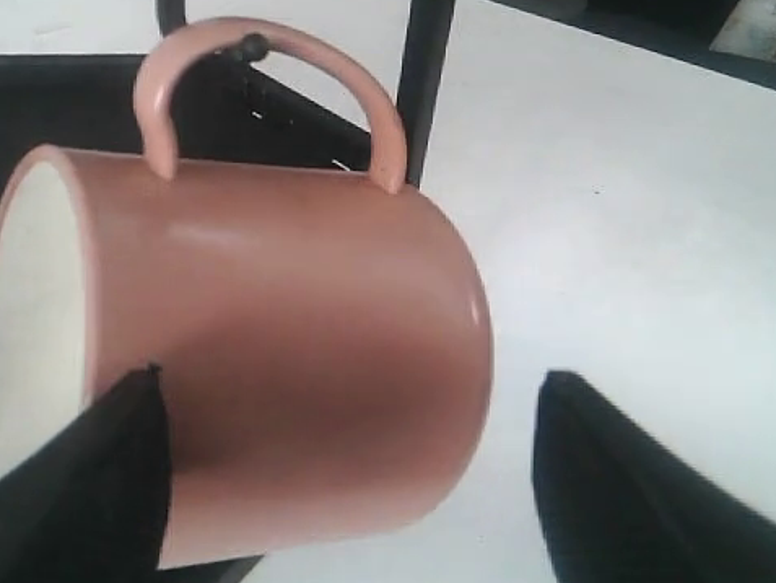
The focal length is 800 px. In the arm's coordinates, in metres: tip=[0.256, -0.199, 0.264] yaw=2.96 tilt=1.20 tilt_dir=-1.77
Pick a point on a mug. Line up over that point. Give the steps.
Mug: pixel (306, 310)
Going straight down, the gripper lands: below the picture
Error right in the picture ≈ -0.009 m
Error up in the picture ≈ 0.025 m
Picture right, in the arm's axes = (cos(yaw), sin(yaw)) = (cos(2.96), sin(2.96)) = (-0.984, 0.181)
Picture up, in the arm's axes = (-sin(yaw), cos(yaw)) = (-0.181, -0.984)
Move = error right * picture right + error up * picture up = -0.009 * (-0.984, 0.181) + 0.025 * (-0.181, -0.984) = (0.004, -0.026) m
New position = tip + move = (0.256, -0.199) + (0.004, -0.026) = (0.260, -0.225) m
Length of the move = sqrt(0.004^2 + (-0.026)^2) = 0.026 m
Lined up before moving (within 0.02 m)? 0.026 >= 0.02, so no
